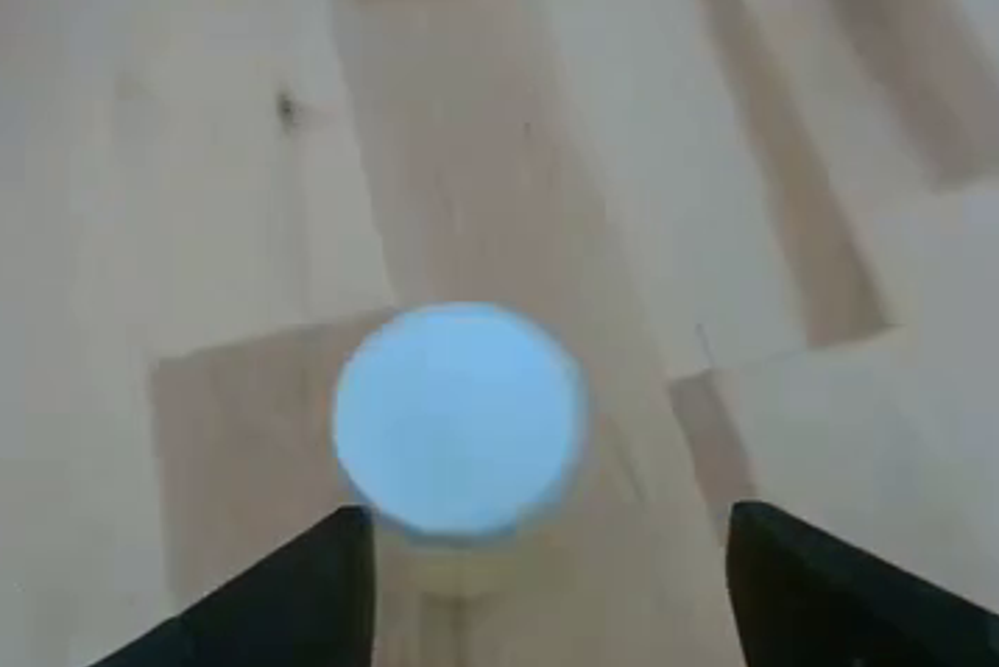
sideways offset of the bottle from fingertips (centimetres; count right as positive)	-1.2
